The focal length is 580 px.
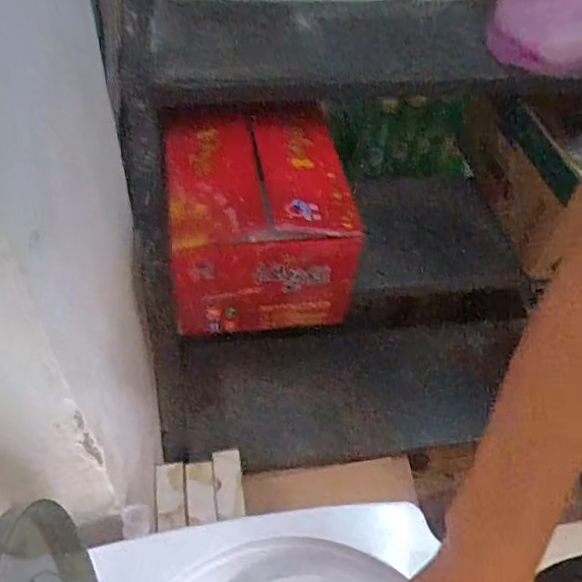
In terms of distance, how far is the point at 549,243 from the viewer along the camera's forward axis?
2.880ft

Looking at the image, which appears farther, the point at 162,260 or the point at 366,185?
the point at 366,185

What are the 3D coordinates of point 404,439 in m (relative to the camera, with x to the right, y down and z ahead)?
(0.196, 0.255, 1.006)

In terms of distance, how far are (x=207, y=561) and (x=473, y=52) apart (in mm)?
716

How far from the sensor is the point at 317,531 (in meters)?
0.502

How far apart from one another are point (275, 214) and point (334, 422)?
45.4 centimetres

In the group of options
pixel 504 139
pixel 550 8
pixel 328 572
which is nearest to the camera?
pixel 328 572

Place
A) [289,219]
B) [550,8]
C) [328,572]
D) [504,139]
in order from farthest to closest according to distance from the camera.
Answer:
1. [504,139]
2. [550,8]
3. [289,219]
4. [328,572]

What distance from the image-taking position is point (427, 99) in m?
0.886

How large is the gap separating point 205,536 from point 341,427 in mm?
538

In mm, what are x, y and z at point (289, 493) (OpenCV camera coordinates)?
(-3, 334, 961)

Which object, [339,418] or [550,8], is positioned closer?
[550,8]

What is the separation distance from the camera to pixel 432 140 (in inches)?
38.49

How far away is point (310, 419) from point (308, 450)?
51 mm

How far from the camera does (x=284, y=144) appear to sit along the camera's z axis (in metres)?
0.772

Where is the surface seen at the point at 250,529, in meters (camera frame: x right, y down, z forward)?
(-0.034, 0.203, 0.496)

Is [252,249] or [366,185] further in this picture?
[366,185]

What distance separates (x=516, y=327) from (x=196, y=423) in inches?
21.98

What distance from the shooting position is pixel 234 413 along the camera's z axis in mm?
985

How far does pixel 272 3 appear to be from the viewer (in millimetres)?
902

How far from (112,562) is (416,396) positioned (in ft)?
2.170

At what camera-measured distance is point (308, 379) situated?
1009 mm

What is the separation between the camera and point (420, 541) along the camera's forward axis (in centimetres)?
50.8
